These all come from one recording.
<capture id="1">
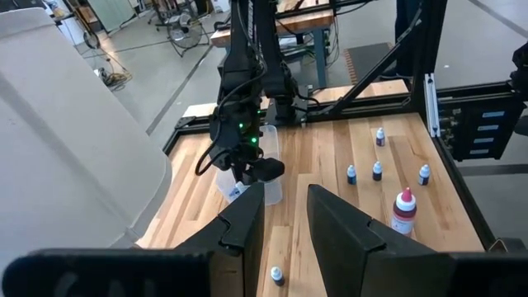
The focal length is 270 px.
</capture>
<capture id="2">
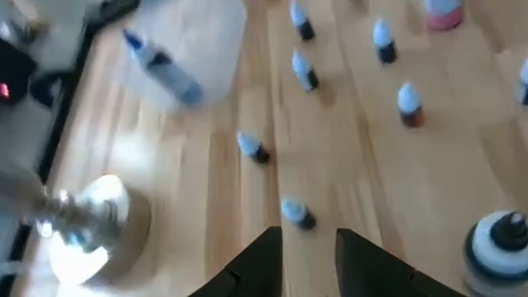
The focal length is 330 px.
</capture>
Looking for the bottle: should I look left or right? left
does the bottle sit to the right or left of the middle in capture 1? right
